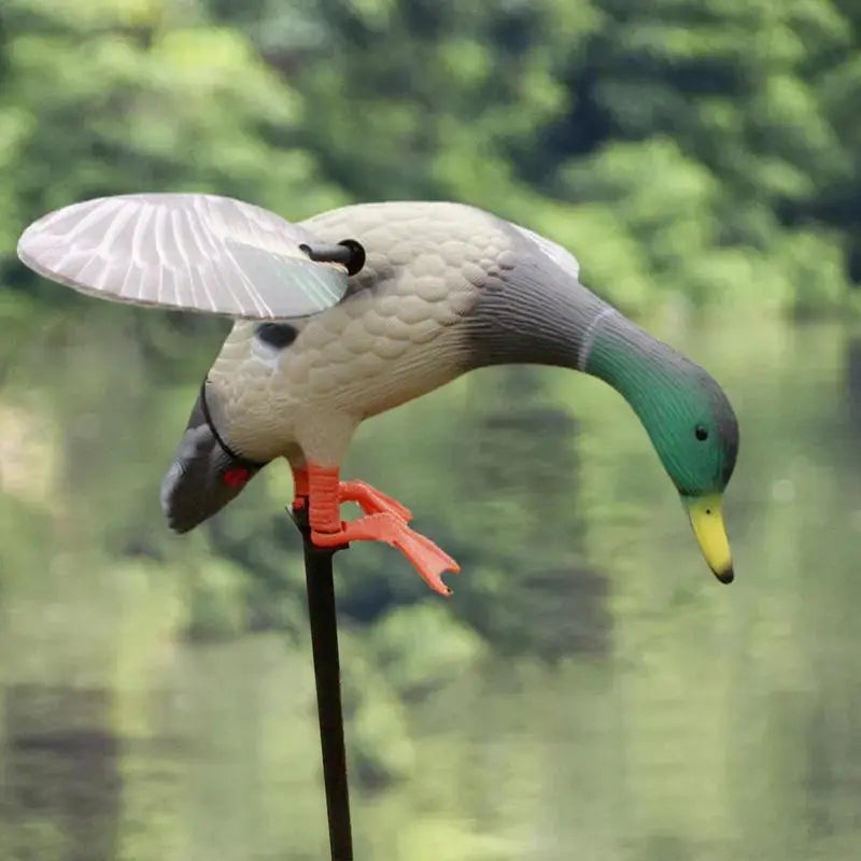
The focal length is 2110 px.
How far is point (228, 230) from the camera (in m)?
1.45
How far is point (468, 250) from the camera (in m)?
1.51
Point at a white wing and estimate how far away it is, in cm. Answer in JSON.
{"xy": [183, 255], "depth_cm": 141.2}
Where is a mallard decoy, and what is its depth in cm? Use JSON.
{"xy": [373, 344], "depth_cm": 150.3}
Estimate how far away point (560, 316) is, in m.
1.51
